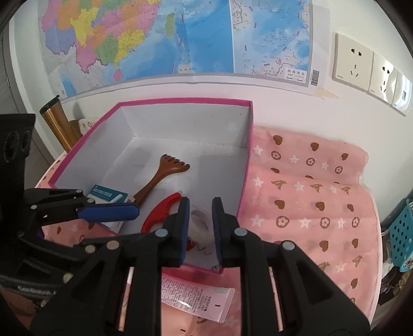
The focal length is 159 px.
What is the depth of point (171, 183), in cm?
27.4
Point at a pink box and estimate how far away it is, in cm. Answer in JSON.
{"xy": [181, 99], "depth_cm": 27.2}
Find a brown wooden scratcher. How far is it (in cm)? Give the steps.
Location: (165, 173)
Edges: (135, 193), (179, 159)
Apparent size = √((179 - 135)² + (193 - 159)²) = 56 px
Real size ≈ 10.2 cm
Distance from the camera = focal length · real size / apparent size = 159 · 10.2 / 56 = 29.0 cm
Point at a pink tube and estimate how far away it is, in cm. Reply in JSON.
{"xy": [196, 297], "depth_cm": 13.5}
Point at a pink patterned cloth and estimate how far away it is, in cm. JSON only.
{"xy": [310, 207], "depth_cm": 20.9}
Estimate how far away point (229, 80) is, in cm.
25.0
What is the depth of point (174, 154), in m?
0.32
